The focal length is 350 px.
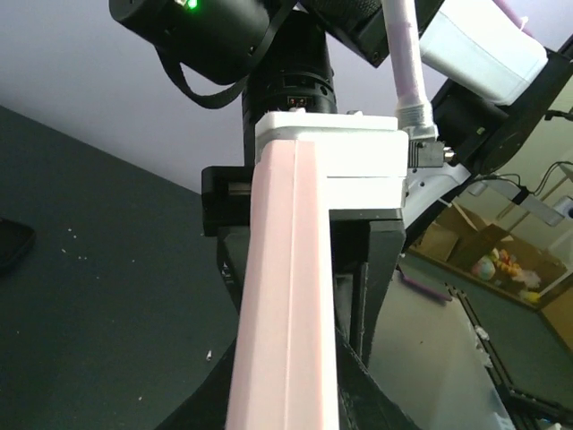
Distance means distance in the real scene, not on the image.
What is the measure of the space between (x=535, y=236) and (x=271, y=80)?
134.56 inches

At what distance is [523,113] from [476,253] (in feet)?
9.93

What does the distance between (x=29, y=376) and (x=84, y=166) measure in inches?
14.67

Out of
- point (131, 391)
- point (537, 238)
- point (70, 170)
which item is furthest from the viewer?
point (537, 238)

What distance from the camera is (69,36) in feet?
2.00

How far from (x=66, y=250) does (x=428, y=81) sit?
2.112 ft

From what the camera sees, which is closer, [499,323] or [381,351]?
[381,351]

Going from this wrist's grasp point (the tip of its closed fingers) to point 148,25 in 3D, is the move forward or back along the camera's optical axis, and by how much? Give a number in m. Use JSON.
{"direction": "forward", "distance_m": 0.056}

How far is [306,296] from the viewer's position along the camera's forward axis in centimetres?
7.1

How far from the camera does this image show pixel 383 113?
687 millimetres

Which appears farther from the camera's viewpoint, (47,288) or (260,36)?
(47,288)

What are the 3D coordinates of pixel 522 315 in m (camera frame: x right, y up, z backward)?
(2.037, -0.850, -3.015)

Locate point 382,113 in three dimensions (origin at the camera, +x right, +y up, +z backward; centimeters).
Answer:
(18.7, 20.4, -68.7)

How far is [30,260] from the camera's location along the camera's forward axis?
0.42 metres

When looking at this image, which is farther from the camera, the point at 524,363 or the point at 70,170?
the point at 524,363

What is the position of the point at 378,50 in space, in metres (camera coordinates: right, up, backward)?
(0.051, 0.093, -0.195)

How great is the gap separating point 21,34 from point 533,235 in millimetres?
3429

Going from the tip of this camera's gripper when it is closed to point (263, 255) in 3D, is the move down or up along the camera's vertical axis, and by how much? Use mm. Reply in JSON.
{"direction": "up", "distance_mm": 25}

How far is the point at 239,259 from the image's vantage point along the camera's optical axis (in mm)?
159

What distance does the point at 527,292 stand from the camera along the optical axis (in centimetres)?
323.6

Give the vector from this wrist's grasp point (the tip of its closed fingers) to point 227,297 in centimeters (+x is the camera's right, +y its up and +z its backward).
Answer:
(-9.1, -8.8, -43.7)

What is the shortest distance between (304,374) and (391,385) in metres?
0.57

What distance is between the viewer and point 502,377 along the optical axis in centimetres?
72.0

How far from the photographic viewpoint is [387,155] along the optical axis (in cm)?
10.8

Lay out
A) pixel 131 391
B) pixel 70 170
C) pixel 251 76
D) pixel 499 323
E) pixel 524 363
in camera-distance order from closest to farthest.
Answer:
pixel 131 391
pixel 251 76
pixel 70 170
pixel 524 363
pixel 499 323

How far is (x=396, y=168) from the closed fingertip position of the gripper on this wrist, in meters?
0.06

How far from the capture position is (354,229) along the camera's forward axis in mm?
177
